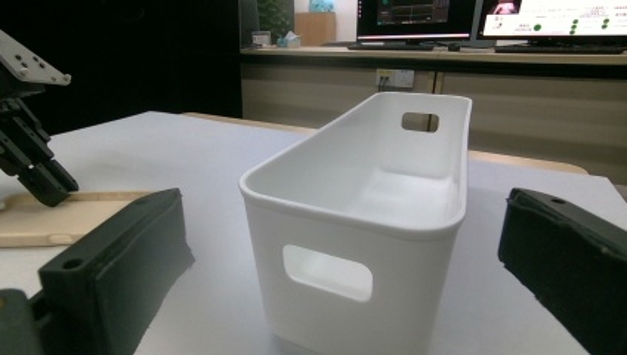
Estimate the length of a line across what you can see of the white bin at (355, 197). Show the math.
Actual size ≈ 8.7 cm
Edge pixels: (248, 217), (457, 228)
Size in the image = √((457 - 248)² + (228 - 217)²) = 209 px
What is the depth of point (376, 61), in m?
1.17
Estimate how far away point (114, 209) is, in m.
0.32
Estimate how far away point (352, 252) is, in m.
0.13
